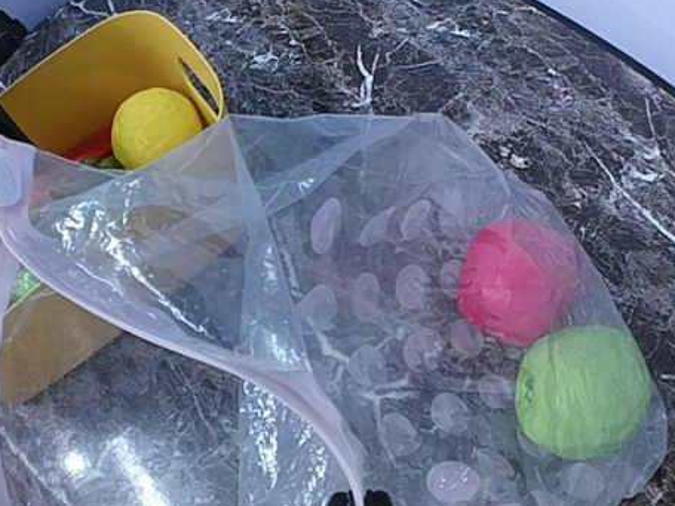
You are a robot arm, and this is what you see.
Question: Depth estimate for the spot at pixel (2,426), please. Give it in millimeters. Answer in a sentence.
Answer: Relative to the camera, the spot at pixel (2,426) sits at a depth of 343 mm.

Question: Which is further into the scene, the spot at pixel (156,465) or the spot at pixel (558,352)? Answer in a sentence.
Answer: Of the spot at pixel (156,465) and the spot at pixel (558,352), the one farther from the camera is the spot at pixel (156,465).

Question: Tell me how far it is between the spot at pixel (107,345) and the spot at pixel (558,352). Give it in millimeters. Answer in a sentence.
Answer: The real-world distance between the spot at pixel (107,345) and the spot at pixel (558,352) is approximately 316 mm.

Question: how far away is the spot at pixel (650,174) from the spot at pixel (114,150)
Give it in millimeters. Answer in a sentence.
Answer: The real-world distance between the spot at pixel (114,150) and the spot at pixel (650,174) is approximately 428 mm.

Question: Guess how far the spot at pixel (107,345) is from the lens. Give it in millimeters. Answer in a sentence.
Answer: The distance from the camera to the spot at pixel (107,345) is 362 mm.

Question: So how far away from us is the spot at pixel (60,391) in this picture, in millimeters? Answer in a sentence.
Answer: In this image, the depth of the spot at pixel (60,391) is roughly 351 mm.

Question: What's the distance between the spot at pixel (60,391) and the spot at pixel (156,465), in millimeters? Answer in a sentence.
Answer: The distance separating the spot at pixel (60,391) and the spot at pixel (156,465) is roughly 106 mm.

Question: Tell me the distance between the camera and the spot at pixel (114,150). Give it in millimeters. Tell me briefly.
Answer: The spot at pixel (114,150) sits 374 mm from the camera.

